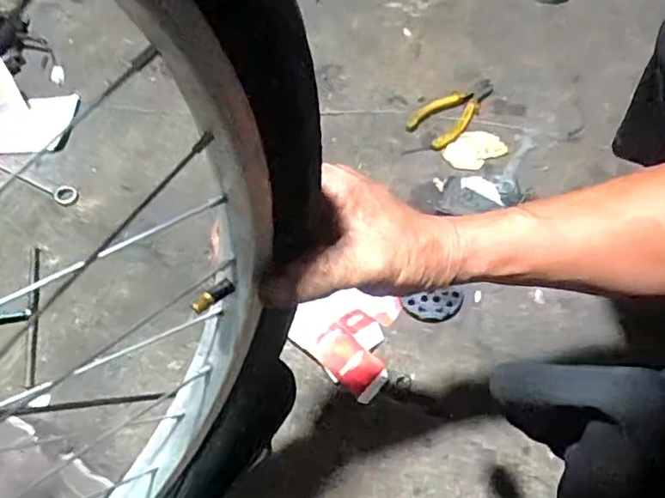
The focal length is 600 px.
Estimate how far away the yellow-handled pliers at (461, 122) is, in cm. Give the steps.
Opposite edges: (431, 148), (492, 87)
True size parallel to the image plane ≈ 12.2 cm
Apparent size = √((492 - 431)² + (148 - 87)²) = 86 px
Distance from the camera = focal length · true size / apparent size = 600 · 12.2 / 86 = 85.1 cm
